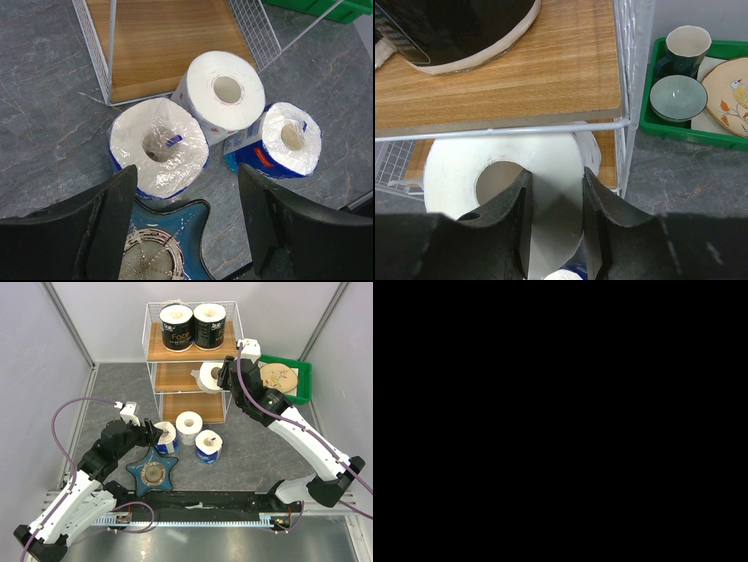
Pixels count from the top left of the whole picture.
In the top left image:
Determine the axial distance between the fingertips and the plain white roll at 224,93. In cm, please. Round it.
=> 15 centimeters
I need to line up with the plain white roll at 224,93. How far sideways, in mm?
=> right: 47 millimeters
